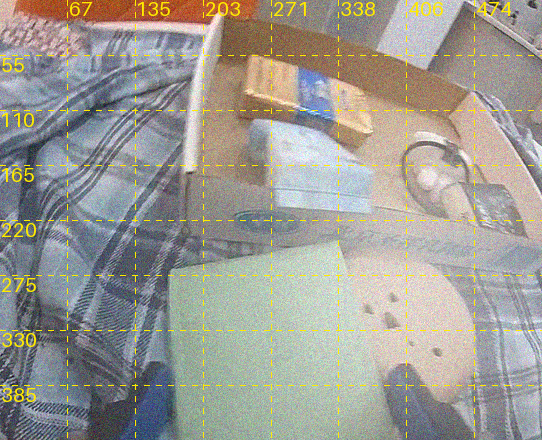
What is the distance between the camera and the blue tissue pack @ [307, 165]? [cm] 13.6
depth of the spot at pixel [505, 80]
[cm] 122.7
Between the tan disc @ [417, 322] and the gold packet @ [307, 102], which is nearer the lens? tan disc
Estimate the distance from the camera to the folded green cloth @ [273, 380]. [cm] 10.7
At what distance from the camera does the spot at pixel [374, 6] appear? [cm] 110.4
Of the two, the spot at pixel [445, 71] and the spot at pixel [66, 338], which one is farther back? spot at pixel [445, 71]
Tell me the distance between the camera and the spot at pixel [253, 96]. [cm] 20.8
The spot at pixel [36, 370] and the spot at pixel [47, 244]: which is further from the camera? spot at pixel [47, 244]
